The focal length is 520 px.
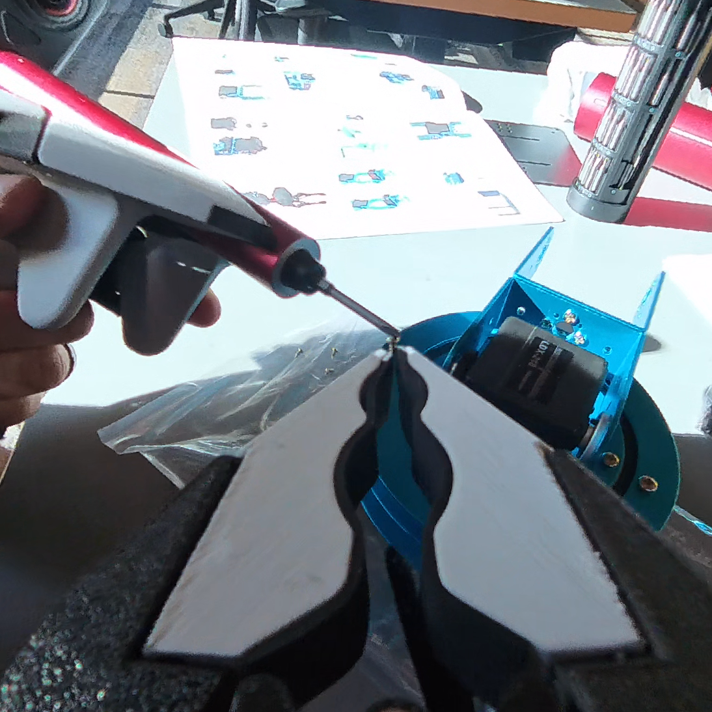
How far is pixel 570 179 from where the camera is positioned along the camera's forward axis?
49.9 cm

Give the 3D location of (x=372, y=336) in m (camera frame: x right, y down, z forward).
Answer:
(0.013, -0.009, 0.328)

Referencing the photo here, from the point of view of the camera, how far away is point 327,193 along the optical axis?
0.44m

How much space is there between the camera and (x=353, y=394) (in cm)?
11.2

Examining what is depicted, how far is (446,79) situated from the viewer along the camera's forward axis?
613mm

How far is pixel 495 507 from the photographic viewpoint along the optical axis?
0.262ft

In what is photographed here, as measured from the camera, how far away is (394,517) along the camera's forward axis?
0.17 metres

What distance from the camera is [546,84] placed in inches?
26.69

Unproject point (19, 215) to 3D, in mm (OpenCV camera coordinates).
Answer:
(-95, -39, 167)

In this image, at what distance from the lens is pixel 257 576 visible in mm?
71

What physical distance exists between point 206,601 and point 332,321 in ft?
0.89

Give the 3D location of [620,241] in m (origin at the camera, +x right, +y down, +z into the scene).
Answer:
(0.224, -0.093, 0.430)

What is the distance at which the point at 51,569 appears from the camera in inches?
8.49
